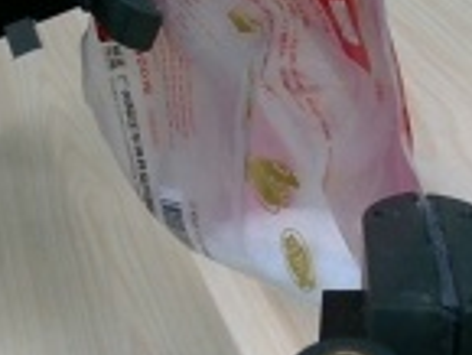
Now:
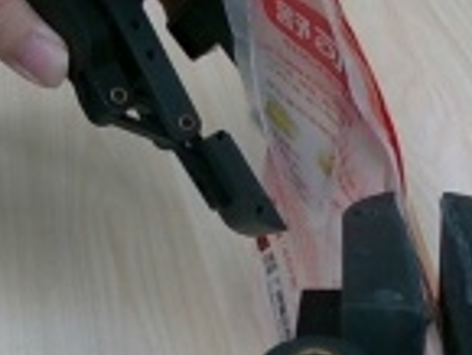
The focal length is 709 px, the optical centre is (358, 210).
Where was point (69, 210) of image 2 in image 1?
[52, 204]
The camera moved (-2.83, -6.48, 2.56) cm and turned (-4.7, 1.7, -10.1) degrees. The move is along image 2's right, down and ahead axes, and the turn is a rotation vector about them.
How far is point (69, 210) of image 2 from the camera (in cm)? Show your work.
Match in image 1: (52, 204)
Lens distortion: small
Without the rotation = (52, 204) rotated by (4.7, -1.7, 10.1) degrees = (36, 89)
Shift in y = 89 - 210 = -121 px
Pixels from centre = 89 - 210 = -121 px
Depth = (focal length * move down - pixels from centre * move ahead) / shift = (709 * (-6.48) - (-121) * 2.56) / (-121) = (-4594.32 - (-309.76)) / (-121) = -4284.56 / (-121) = 35.4 cm
